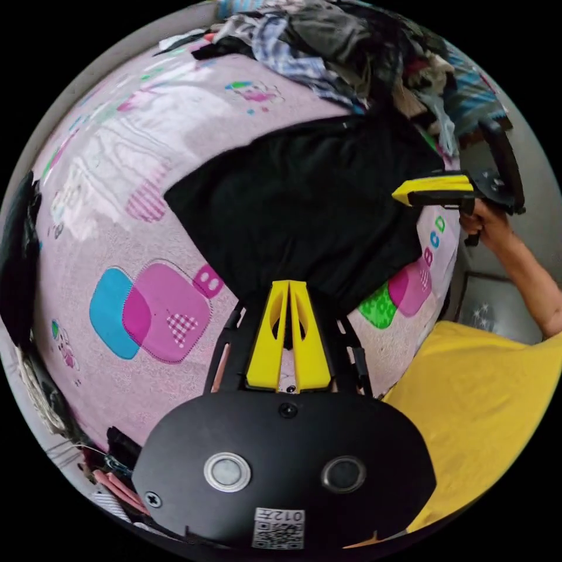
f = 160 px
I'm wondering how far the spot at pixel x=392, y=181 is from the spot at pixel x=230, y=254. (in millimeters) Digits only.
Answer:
387
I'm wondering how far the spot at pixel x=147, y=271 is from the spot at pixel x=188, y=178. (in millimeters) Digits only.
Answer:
169
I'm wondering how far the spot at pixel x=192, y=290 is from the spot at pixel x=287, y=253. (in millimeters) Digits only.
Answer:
161
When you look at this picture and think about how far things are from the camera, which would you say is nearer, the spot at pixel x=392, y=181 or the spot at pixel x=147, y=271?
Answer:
spot at pixel x=147, y=271
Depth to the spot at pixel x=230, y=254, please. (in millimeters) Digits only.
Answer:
239
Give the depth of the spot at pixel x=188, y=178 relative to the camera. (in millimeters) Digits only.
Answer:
214
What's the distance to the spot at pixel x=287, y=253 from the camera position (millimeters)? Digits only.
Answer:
251
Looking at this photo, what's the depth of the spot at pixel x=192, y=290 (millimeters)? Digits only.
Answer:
239
